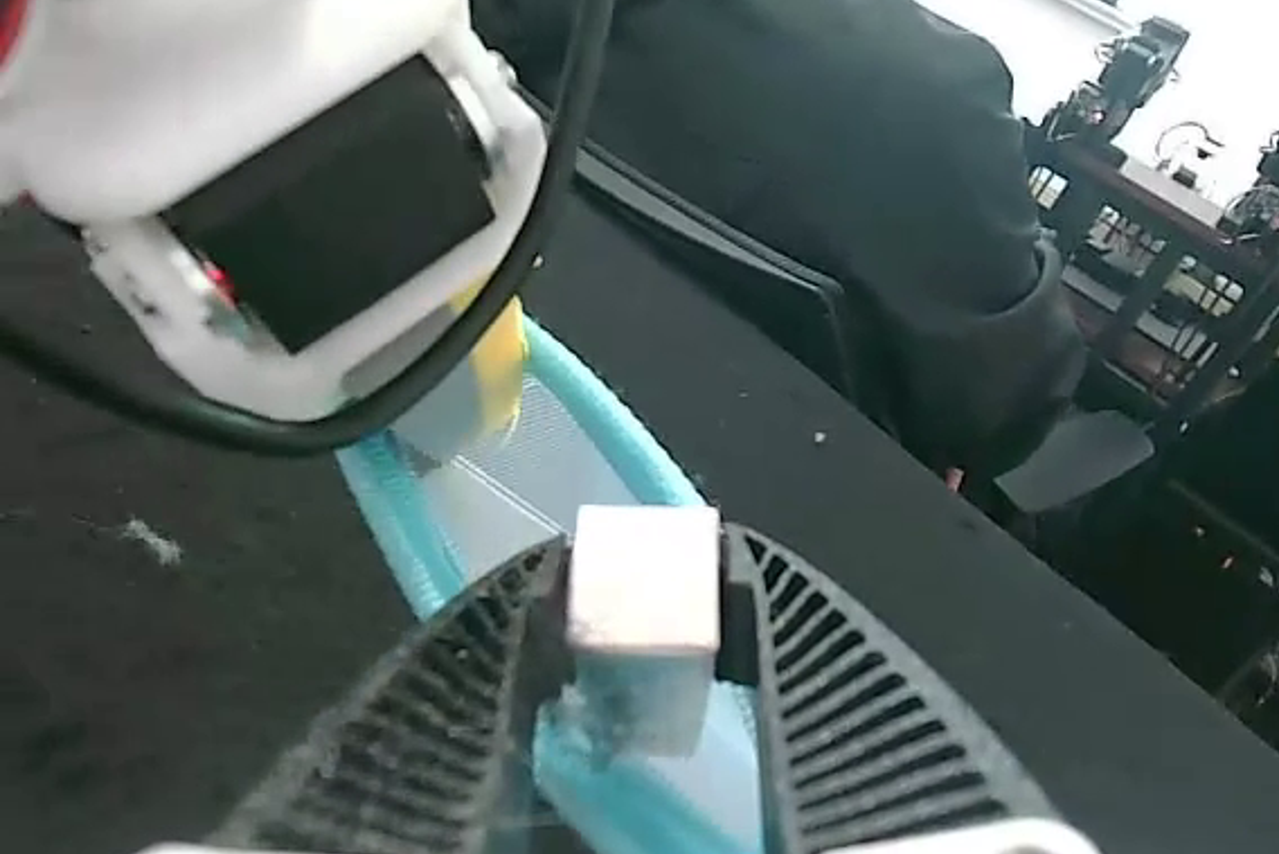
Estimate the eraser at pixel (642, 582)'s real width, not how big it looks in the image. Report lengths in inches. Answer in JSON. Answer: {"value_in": 0.7}
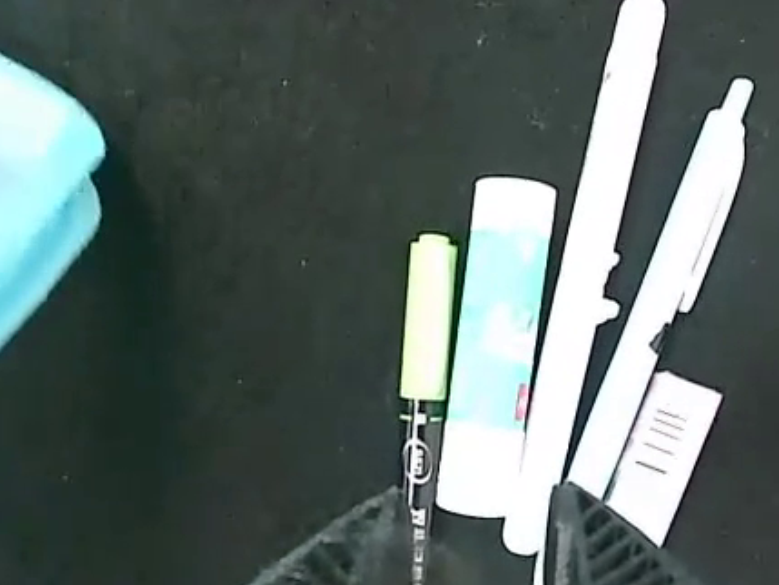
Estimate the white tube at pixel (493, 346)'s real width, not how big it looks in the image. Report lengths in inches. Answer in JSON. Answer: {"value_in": 0.8}
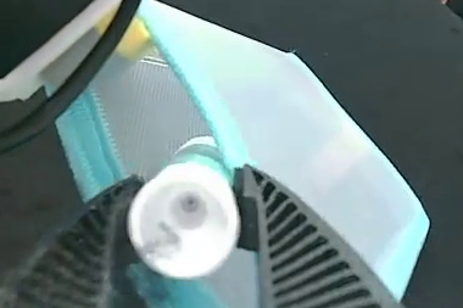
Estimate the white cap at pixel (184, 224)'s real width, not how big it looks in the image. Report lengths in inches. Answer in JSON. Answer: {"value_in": 0.9}
